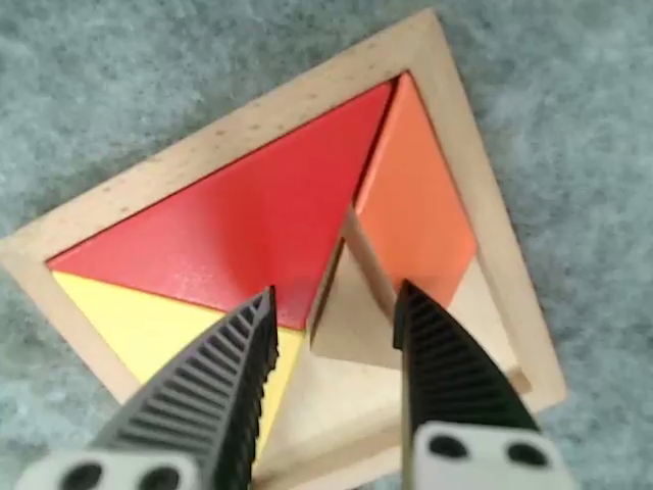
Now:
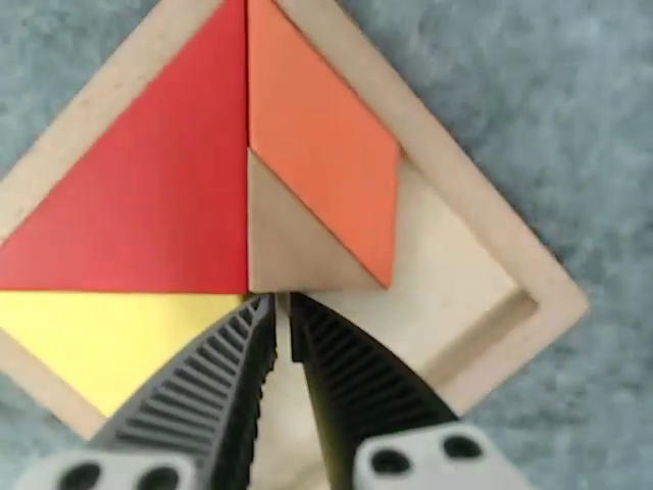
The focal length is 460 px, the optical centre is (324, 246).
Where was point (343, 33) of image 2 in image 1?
[460, 114]
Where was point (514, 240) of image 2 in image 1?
[537, 320]
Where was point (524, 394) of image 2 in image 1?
hidden
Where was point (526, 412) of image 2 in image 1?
hidden
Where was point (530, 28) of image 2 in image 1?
[612, 147]
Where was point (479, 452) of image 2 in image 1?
on the gripper
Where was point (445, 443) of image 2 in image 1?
on the gripper
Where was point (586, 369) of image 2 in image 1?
[549, 421]
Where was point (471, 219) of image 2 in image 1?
[509, 296]
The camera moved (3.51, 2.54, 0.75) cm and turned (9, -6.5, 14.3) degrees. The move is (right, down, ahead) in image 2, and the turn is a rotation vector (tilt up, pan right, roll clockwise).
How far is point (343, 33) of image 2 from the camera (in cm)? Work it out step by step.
Same point in image 1: (460, 114)
Lens distortion: small
Without the rotation = (460, 114) rotated by (-9, 6.5, -14.3) degrees = (484, 150)
Disparity in x = 484 - 343 = 141 px
Pixels from centre = 484 - 324 = 160 px
Depth = (focal length * move right - pixels from centre * move ahead) / disparity = (460 * 3.51 - 160 * 0.75) / 141 = (1614.6 - 120) / 141 = 1494.6 / 141 = 10.6 cm
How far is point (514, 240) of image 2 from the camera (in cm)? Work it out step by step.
Same point in image 1: (537, 320)
Lens distortion: small
Without the rotation = (537, 320) rotated by (-9, 6.5, -14.3) degrees = (634, 335)
Disparity in x = 634 - 514 = 120 px
Pixels from centre = 634 - 324 = 310 px
Depth = (focal length * move right - pixels from centre * move ahead) / disparity = (460 * 3.51 - 310 * 0.75) / 120 = (1614.6 - 232.5) / 120 = 1382.1 / 120 = 11.5 cm
